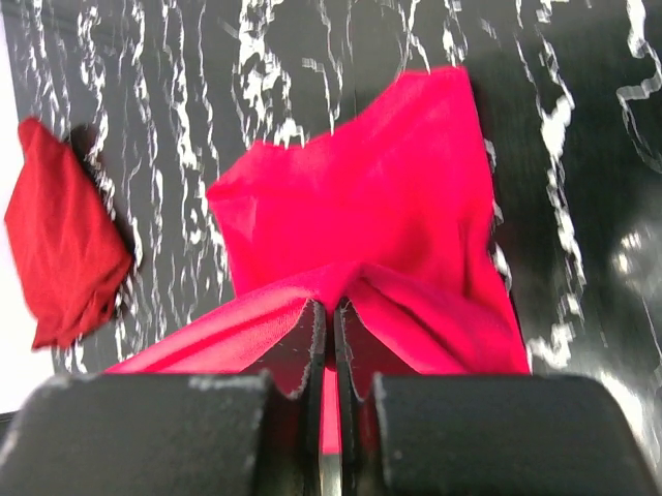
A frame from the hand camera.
Q1. What's the distance to the spot at x=471, y=131 from the camera position? (Unit: millimeters) Return JSON.
A1. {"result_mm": 239}

Q2. What's the range from the camera to the spot at x=620, y=245? (Unit: millimeters) Return JSON.
A2. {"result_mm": 210}

Q3. Would the spot at x=141, y=148 be farther from the viewpoint than the spot at x=621, y=92? Return JSON.
A3. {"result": true}

Q4. Can you estimate how far the spot at x=140, y=245 is from the spot at x=620, y=245? (Unit: millimeters) Return JSON.
A4. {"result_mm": 449}

Q5. distance the spot at x=141, y=148 and the spot at x=362, y=349
(Unit: millimeters) Return JSON.
A5. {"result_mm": 429}

Q6. Am I right that the spot at x=140, y=245 is closer to the camera than the spot at x=384, y=291, or not? Return JSON.
A6. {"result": false}

Q7. Need depth of the spot at x=362, y=349 from the camera. (Unit: millimeters) Return JSON.
A7. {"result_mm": 93}

